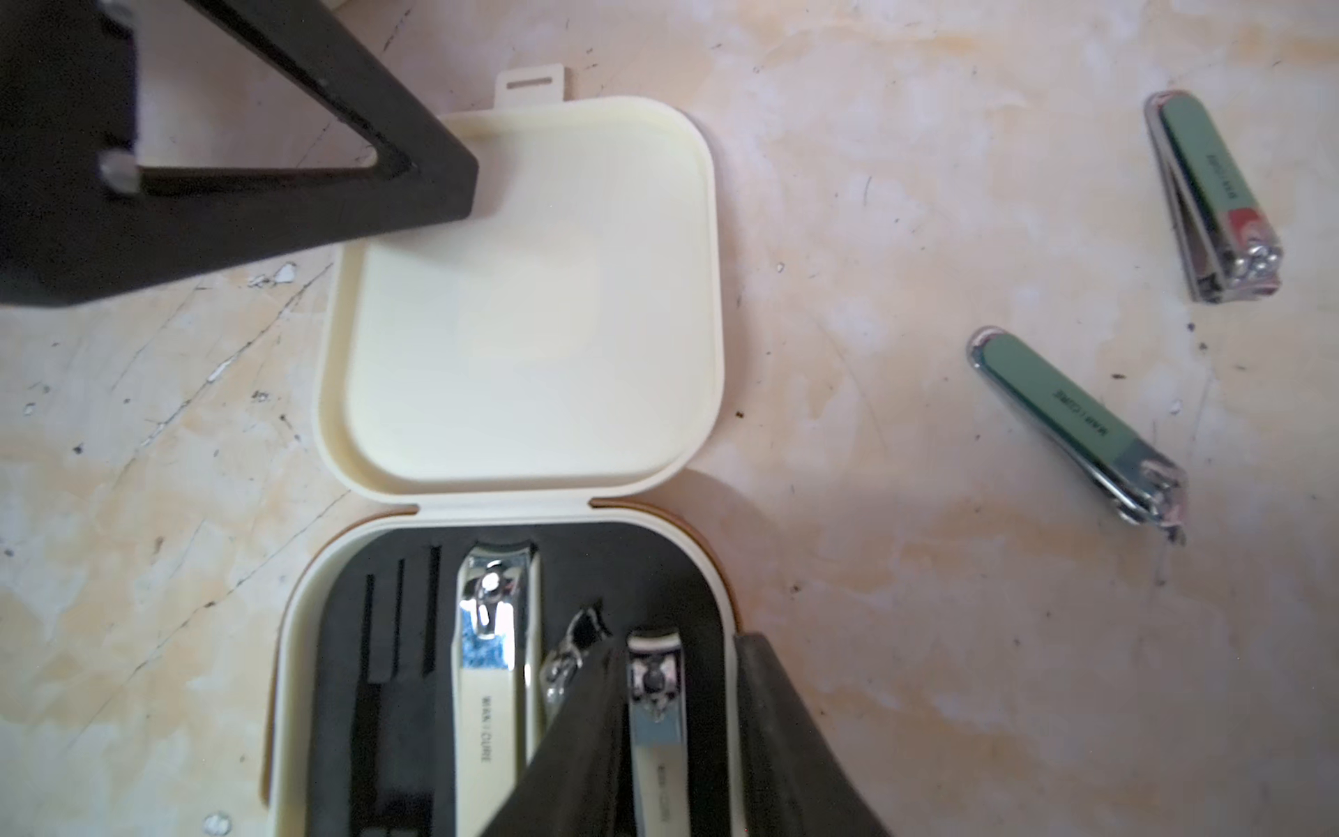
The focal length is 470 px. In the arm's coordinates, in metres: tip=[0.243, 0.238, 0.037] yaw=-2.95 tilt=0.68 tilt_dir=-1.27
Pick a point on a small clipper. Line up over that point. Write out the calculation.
Small clipper: pixel (655, 695)
Where the gripper would land: (677, 664)
Gap right in the picture ~ -0.004 m
Gap up in the picture ~ -0.006 m
Picture right, in the arm's axes = (cos(yaw), sin(yaw)) = (cos(-2.95), sin(-2.95)) = (-0.982, -0.190)
Picture up, in the arm's axes = (-sin(yaw), cos(yaw)) = (0.190, -0.982)
Move = gap right * picture right + gap up * picture up = -0.004 * (-0.982, -0.190) + (-0.006) * (0.190, -0.982) = (0.003, 0.007) m
New position = tip + move = (0.243, 0.238) + (0.003, 0.007) = (0.246, 0.245) m
Distance to move = sqrt(0.003**2 + 0.007**2) = 0.008 m
Already lined up (within 0.02 m)? 0.008 < 0.02, so yes
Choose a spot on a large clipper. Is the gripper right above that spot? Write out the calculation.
Large clipper: pixel (494, 651)
Where the gripper would land: (677, 664)
Gap right in the picture ~ -0.043 m
Gap up in the picture ~ 0.001 m
Picture right, in the arm's axes = (cos(yaw), sin(yaw)) = (cos(-2.95), sin(-2.95)) = (-0.982, -0.190)
Picture up, in the arm's axes = (-sin(yaw), cos(yaw)) = (0.190, -0.982)
Move = gap right * picture right + gap up * picture up = -0.043 * (-0.982, -0.190) + 0.001 * (0.190, -0.982) = (0.042, 0.007) m
New position = tip + move = (0.243, 0.238) + (0.042, 0.007) = (0.285, 0.245) m
Distance to move = sqrt(0.042**2 + 0.007**2) = 0.043 m
Lined up (within 0.02 m)? 0.043 >= 0.02, so no
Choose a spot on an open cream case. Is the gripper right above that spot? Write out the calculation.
Open cream case: pixel (529, 289)
Where the gripper would land: (677, 664)
Gap right in the picture ~ -0.044 m
Gap up in the picture ~ 0.091 m
Picture right, in the arm's axes = (cos(yaw), sin(yaw)) = (cos(-2.95), sin(-2.95)) = (-0.982, -0.190)
Picture up, in the arm's axes = (-sin(yaw), cos(yaw)) = (0.190, -0.982)
Move = gap right * picture right + gap up * picture up = -0.044 * (-0.982, -0.190) + 0.091 * (0.190, -0.982) = (0.060, -0.081) m
New position = tip + move = (0.243, 0.238) + (0.060, -0.081) = (0.303, 0.157) m
Distance to move = sqrt(0.060**2 + (-0.081)**2) = 0.101 m
Lined up (within 0.02 m)? 0.101 >= 0.02, so no
